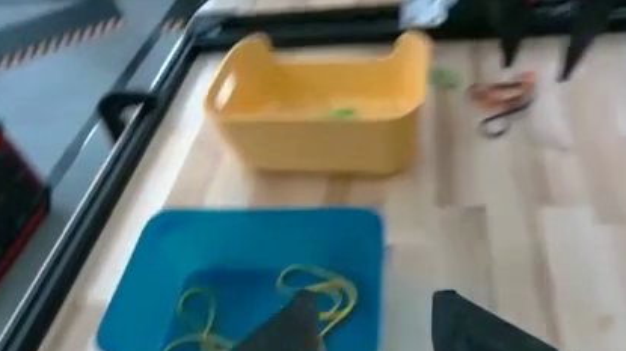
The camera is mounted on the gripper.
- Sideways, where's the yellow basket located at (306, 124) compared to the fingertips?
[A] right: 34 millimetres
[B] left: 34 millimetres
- B
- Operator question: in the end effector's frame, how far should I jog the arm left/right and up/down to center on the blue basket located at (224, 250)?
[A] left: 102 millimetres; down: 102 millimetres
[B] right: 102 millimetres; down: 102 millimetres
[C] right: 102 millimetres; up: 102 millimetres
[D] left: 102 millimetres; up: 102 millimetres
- A
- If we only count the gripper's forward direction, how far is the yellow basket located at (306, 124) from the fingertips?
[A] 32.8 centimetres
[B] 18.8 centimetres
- A
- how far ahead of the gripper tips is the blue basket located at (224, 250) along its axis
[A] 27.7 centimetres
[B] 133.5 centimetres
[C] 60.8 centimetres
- A
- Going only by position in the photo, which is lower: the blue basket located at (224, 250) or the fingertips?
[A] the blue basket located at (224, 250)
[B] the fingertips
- B
